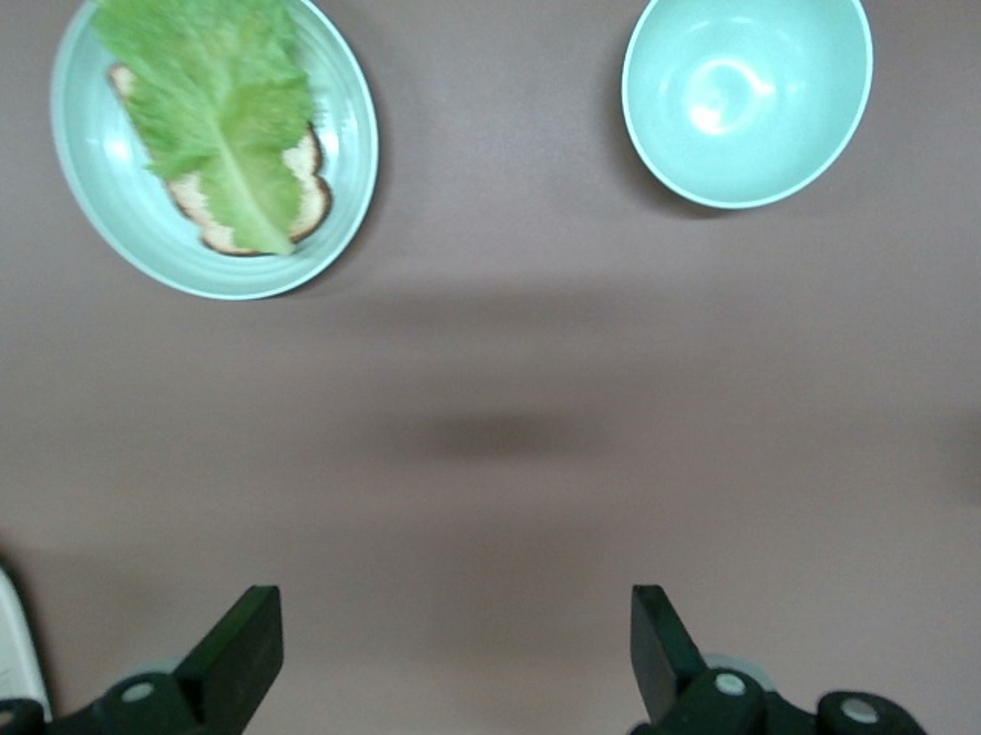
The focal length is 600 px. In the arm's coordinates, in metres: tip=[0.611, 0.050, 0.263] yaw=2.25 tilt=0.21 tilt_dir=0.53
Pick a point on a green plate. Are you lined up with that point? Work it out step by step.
Green plate: pixel (124, 199)
Where the gripper would land: (491, 352)
Gap right in the image ≈ -0.239 m
Gap up in the image ≈ 0.110 m
Image right, in the arm's axes = (cos(yaw), sin(yaw)) = (cos(2.25), sin(2.25)) = (-0.628, 0.778)
Image up, in the arm's axes = (-sin(yaw), cos(yaw)) = (-0.778, -0.628)
Move = gap right × image right + gap up × image up = -0.239 × (-0.628, 0.778) + 0.110 × (-0.778, -0.628) = (0.065, -0.255) m
New position = tip + move = (0.611, 0.050) + (0.065, -0.255) = (0.676, -0.205) m
Distance to move = √(0.065² + (-0.255)²) = 0.263 m
Lined up (within 0.02 m)? 0.263 ≥ 0.02, so no
